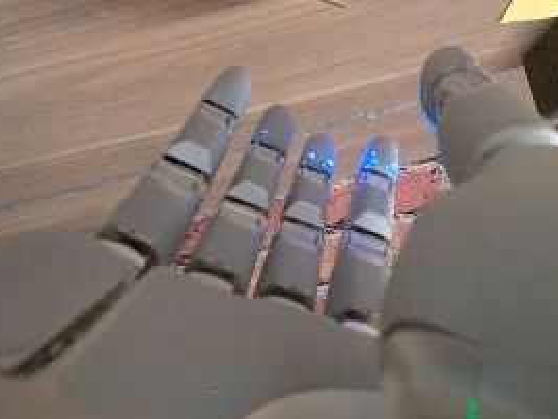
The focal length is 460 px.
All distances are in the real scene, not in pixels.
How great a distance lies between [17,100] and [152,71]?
74mm

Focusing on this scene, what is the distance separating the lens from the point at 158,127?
0.348 meters

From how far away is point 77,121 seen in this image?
0.311m

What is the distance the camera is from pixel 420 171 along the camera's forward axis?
672mm

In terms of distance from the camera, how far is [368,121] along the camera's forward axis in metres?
0.440

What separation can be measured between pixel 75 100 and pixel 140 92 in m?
0.036

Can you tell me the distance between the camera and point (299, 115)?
0.383m

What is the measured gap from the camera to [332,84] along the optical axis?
33.6cm

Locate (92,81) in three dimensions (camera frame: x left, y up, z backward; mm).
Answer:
(102, 66, -267)

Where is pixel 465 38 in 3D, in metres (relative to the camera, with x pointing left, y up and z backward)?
(-0.133, 0.112, -0.310)

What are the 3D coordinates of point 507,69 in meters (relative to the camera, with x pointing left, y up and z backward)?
(-0.205, 0.115, -0.389)

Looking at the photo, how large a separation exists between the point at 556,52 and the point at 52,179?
41.0 centimetres

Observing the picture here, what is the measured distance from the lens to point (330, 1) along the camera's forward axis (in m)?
0.235

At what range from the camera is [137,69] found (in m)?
0.265

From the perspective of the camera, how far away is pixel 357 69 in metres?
0.324

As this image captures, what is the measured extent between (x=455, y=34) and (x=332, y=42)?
0.091 m
